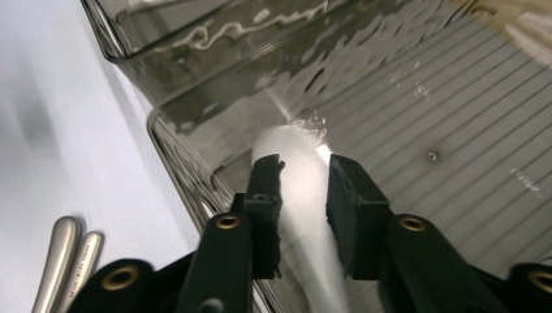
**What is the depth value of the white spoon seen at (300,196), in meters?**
0.178 meters

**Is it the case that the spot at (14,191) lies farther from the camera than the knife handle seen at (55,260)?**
yes

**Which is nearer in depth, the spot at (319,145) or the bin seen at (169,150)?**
the bin seen at (169,150)

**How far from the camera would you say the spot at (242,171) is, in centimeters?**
19.0 centimeters

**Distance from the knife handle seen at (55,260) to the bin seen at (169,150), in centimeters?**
12.8 centimeters

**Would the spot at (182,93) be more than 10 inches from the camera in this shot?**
no

